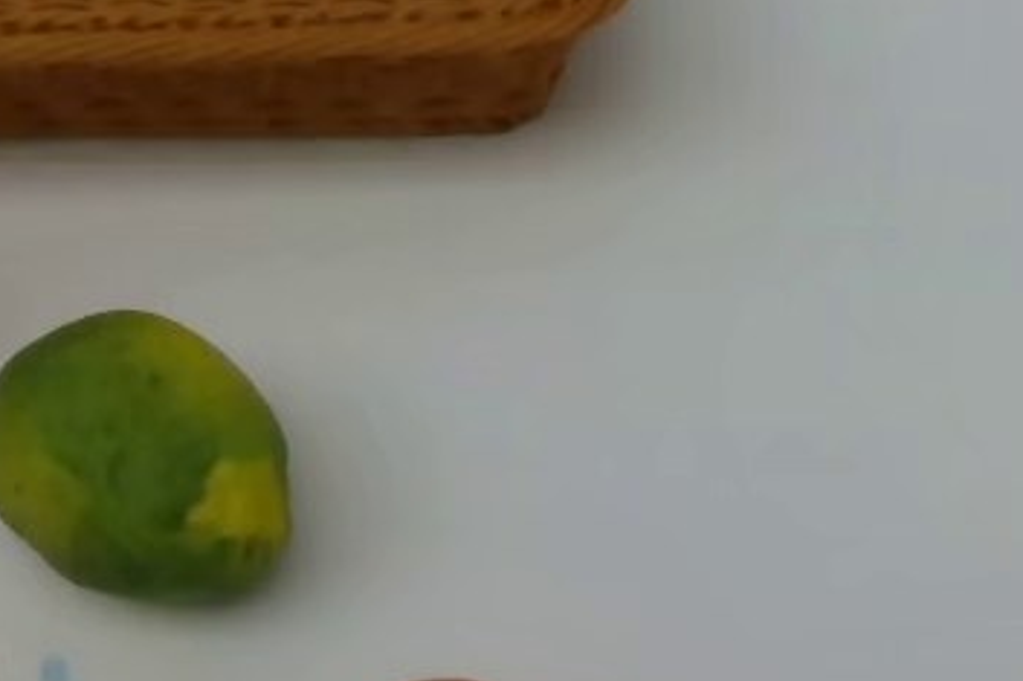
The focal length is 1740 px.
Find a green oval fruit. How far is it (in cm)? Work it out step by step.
Pixel: (134, 456)
Edges: (136, 314), (136, 595)
Span in pixels = 595 - 314 = 281 px
Real span ≈ 6.6 cm
Distance from the camera = focal length × real span / span in pixels = 1740 × 6.6 / 281 = 40.9 cm
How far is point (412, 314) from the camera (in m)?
0.497
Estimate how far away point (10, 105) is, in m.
0.517
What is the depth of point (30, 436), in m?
0.399
